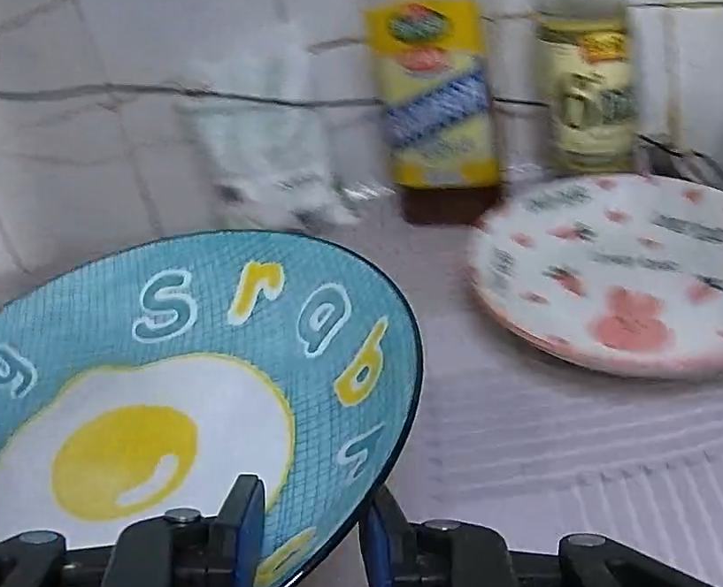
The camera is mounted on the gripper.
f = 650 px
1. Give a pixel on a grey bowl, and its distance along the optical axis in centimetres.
I don't see the grey bowl anywhere in the frame.
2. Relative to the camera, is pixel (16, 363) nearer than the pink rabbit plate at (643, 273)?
Yes.
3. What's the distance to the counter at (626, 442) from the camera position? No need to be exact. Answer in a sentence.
It's 28 cm away.
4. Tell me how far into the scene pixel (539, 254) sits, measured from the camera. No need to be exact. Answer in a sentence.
It's about 39 cm away.
